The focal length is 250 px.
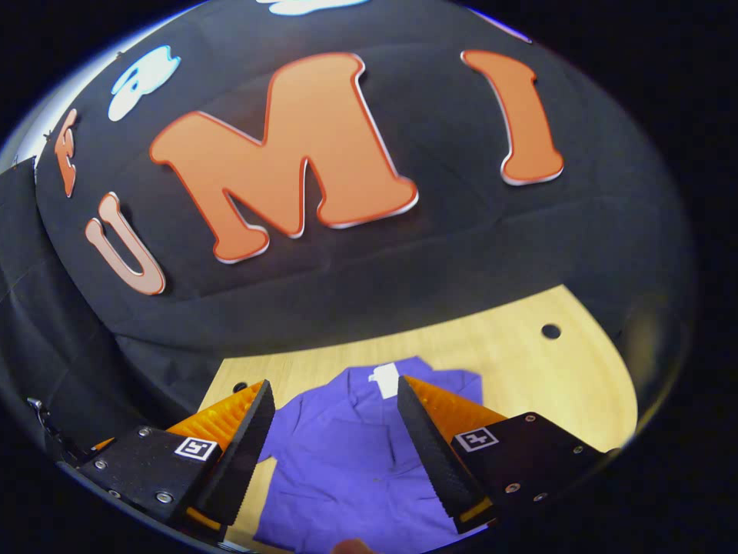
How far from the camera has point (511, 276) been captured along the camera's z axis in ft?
1.693

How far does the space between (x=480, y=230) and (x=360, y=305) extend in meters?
0.302

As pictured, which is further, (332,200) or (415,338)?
(415,338)

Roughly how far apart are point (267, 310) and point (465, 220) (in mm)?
458

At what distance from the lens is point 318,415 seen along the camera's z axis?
1.468ft

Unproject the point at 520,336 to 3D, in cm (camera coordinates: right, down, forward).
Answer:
(38.3, 15.8, 51.4)

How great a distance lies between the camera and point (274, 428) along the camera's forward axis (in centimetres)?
43.5

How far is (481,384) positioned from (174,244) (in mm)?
700

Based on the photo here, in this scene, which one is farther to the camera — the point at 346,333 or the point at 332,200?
the point at 346,333

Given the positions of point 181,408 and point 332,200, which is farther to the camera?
point 181,408

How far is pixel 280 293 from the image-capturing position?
478mm

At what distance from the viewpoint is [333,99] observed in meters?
0.243

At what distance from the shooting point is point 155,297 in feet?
1.467

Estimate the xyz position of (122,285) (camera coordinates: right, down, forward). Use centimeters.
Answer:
(-64.3, 2.0, 40.5)

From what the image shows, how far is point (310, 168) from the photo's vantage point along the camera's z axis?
0.308 meters

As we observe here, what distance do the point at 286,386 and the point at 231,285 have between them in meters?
0.339

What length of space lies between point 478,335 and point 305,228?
495 mm

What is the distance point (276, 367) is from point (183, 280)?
38.8 cm

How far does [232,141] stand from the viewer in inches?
10.26

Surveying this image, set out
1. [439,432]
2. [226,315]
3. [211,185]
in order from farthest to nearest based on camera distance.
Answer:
[226,315]
[211,185]
[439,432]

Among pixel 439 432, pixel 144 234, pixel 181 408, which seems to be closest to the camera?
pixel 439 432

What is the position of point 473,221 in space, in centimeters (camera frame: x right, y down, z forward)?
(18.9, -11.0, 39.9)

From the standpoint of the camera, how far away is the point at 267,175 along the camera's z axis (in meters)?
0.304
